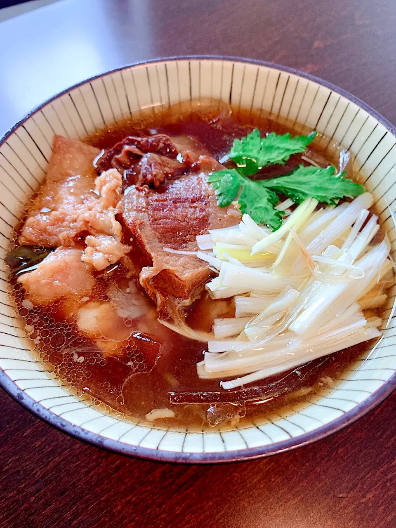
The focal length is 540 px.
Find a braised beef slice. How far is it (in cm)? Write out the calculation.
Pixel: (175, 233)
Edge pixels: (168, 315), (182, 175)
Apparent size = √((182 − 168)² + (315 − 175)²) = 141 px
True size ≈ 5.6 cm
Depth = focal length × true size ÷ apparent size = 540 × 5.6 ÷ 141 = 21.4 cm
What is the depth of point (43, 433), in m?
0.185
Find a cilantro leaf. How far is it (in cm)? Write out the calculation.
Pixel: (314, 185)
Edge pixels: (258, 181), (364, 189)
Apparent size = √((364 − 258)² + (189 − 181)²) = 106 px
True size ≈ 4.4 cm
Depth = focal length × true size ÷ apparent size = 540 × 4.4 ÷ 106 = 22.4 cm
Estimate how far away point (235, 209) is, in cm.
22.3
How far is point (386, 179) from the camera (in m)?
0.221
